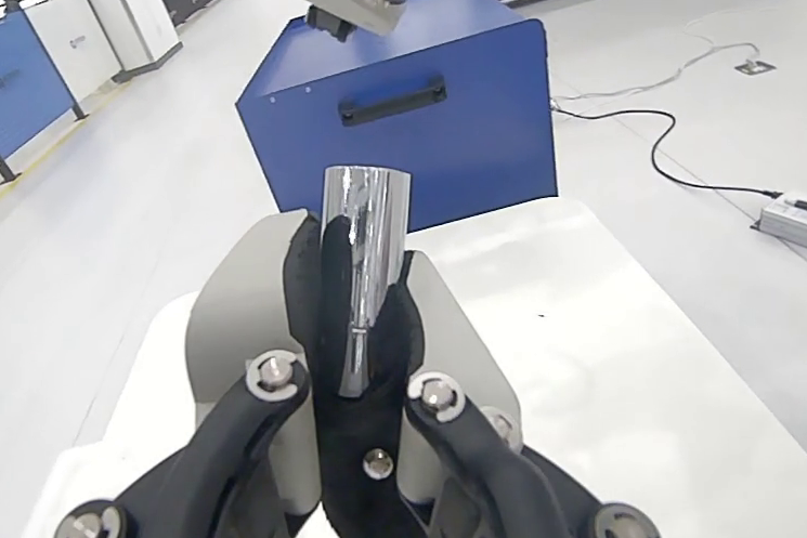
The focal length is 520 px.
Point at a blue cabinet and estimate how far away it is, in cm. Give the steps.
Location: (400, 116)
Edges: (255, 151), (547, 73)
Size in the image = √((547 - 255)² + (151 - 73)²) = 302 px
Actual size ≈ 39.9 cm
Depth = focal length × actual size / size in the image = 520 × 39.9 / 302 = 68.7 cm
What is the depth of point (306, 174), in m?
0.736
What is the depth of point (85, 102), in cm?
568.1
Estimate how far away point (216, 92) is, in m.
4.279
